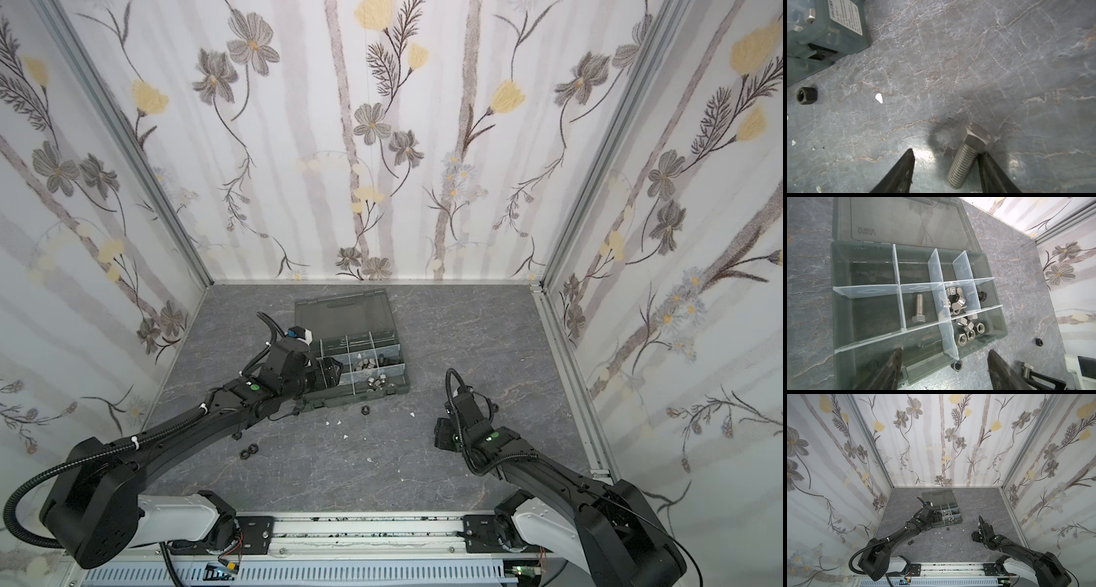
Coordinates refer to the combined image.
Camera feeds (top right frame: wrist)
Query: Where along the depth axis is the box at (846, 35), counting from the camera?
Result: About 10.8 cm.
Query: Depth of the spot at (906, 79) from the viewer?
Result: Approximately 12.2 cm.
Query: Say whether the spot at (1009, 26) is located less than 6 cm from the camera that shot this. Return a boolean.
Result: false
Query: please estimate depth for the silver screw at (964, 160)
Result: It's roughly 8.7 cm from the lens.
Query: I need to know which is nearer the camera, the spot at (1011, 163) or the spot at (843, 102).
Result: The nearer one is the spot at (1011, 163).
